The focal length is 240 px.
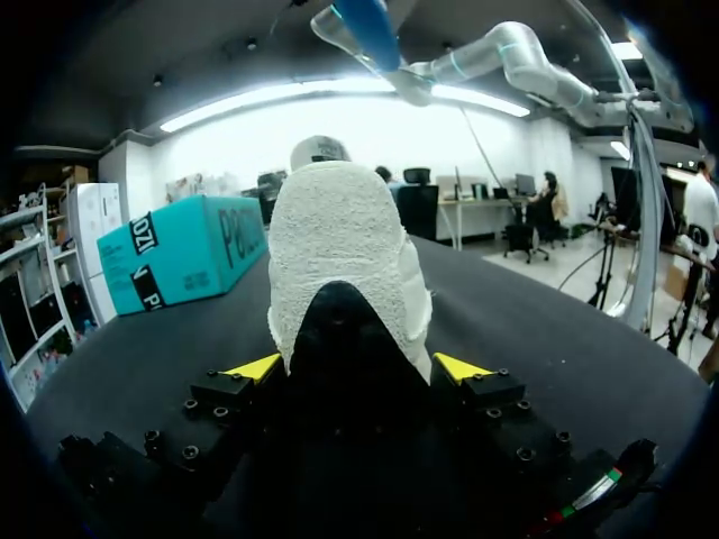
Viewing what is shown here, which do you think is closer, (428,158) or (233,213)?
(233,213)

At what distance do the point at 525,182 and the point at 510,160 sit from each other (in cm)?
49.8

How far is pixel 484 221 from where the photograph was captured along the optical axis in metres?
3.55

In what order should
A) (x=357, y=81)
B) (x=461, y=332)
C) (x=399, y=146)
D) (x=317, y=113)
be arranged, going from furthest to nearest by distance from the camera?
(x=399, y=146) > (x=317, y=113) > (x=357, y=81) > (x=461, y=332)

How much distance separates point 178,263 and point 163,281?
4.8 centimetres

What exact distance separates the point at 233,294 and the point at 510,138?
196.05 inches

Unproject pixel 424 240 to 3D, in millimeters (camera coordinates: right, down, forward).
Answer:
(144, -78, 517)

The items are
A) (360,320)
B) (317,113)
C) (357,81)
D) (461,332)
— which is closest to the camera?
(360,320)

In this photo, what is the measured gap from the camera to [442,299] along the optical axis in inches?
8.99

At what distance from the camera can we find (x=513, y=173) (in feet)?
11.34

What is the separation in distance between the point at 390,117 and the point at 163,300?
355.3 cm

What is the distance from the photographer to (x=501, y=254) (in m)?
2.87

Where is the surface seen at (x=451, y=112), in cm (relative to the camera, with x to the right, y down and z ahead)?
(147.4, -264.0, 297.4)

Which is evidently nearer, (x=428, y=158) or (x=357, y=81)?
(x=357, y=81)

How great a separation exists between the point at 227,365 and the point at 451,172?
384.6 centimetres

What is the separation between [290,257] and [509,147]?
489.4 centimetres

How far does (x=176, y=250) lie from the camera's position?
0.28 m

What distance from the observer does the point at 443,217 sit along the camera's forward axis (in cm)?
326.0

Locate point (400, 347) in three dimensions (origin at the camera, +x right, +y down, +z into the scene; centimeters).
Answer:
(1.6, 2.8, 9.0)

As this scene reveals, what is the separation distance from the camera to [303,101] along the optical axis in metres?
2.57

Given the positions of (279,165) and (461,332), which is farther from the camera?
(279,165)

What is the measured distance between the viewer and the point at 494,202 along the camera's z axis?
294.8cm

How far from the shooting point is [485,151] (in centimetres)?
325.9
